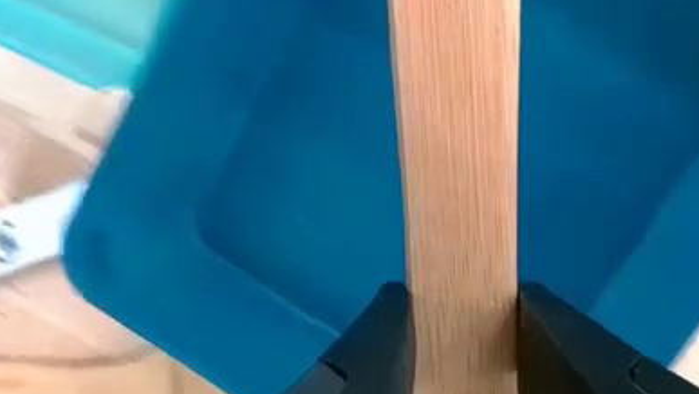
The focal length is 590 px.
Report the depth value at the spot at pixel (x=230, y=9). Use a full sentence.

Measured from the camera, the spot at pixel (x=230, y=9) is 20.9 centimetres away.

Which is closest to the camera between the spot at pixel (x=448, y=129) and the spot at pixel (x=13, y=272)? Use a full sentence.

Of the spot at pixel (x=448, y=129) and the spot at pixel (x=13, y=272), the shallower in depth is the spot at pixel (x=448, y=129).

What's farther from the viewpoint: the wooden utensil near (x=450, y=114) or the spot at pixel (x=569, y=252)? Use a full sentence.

Given the wooden utensil near (x=450, y=114) and the spot at pixel (x=569, y=252), the farther one from the lens is the spot at pixel (x=569, y=252).

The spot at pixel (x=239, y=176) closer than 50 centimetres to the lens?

Yes.

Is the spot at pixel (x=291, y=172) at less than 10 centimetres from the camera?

No.

